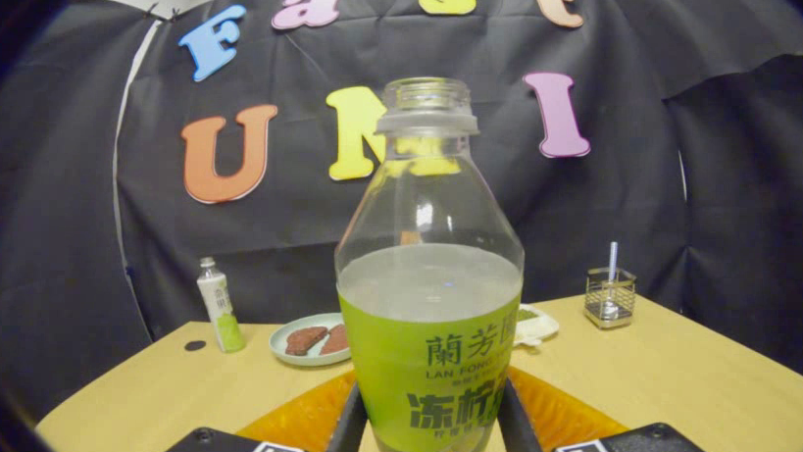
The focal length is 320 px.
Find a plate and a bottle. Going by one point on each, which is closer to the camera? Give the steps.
Plate: at (327, 319), depth ≈ 62.9 cm
Bottle: at (427, 255), depth ≈ 8.3 cm
Depths: 8.3 < 62.9
Closer: bottle
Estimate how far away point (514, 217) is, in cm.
75.0
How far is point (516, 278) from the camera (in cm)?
9.3
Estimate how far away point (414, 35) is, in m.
0.68
